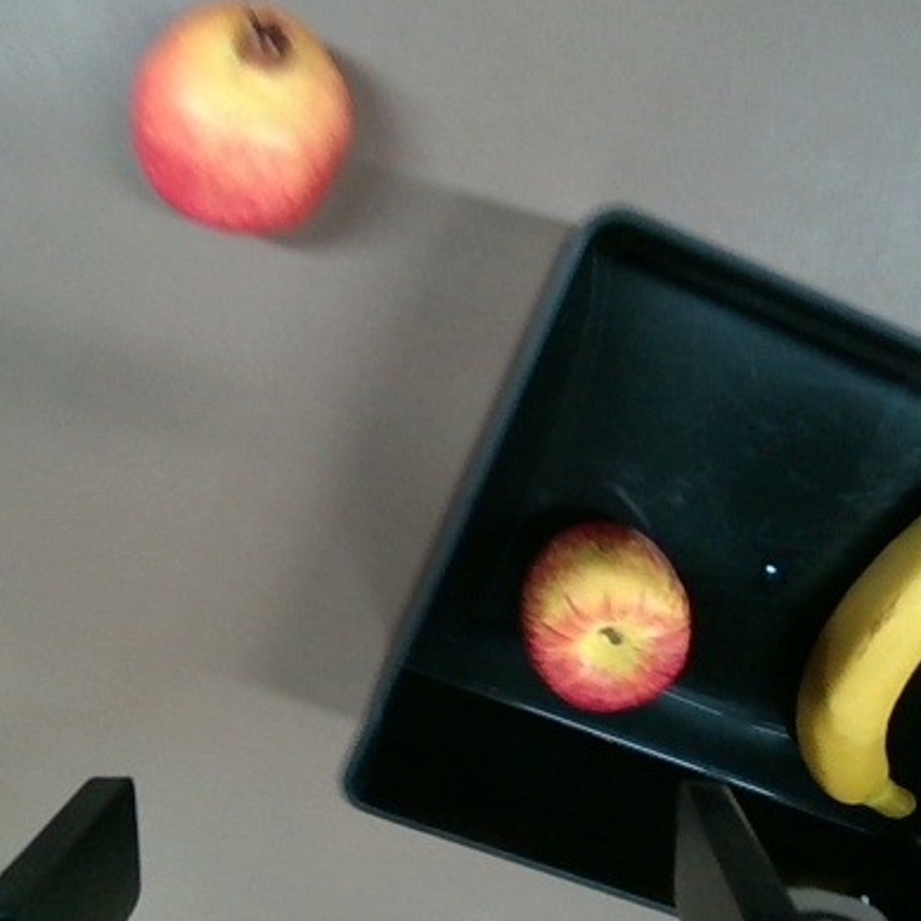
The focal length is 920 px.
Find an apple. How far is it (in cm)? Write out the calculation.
Location: (607, 614)
Endpoints: (606, 522), (606, 711)
Span in pixels = 711 - 522 = 189 px
Actual span ≈ 7.9 cm
Depth = focal length · actual span / span in pixels = 920 · 7.9 / 189 = 38.5 cm
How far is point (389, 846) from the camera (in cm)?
48.4
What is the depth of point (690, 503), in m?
0.421
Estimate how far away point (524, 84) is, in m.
0.365
